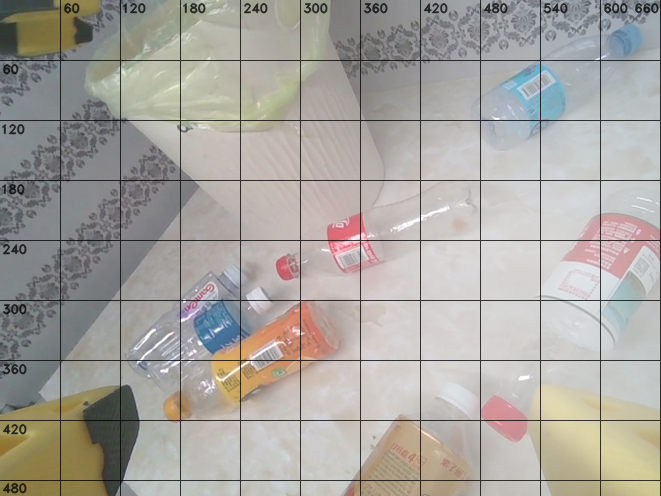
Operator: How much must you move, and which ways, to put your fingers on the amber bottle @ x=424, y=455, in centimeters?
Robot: right 6.4, down 17.3, forward 11.9
